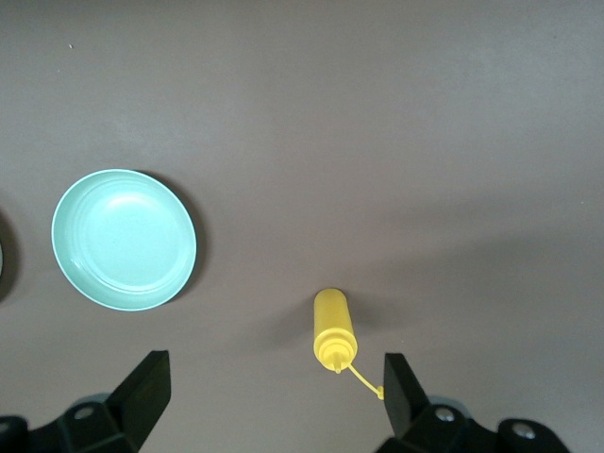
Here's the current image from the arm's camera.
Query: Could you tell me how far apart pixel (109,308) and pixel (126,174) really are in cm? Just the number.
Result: 20.9
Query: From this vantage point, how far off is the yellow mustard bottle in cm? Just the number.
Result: 40.5
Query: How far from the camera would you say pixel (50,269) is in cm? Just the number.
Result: 53.2
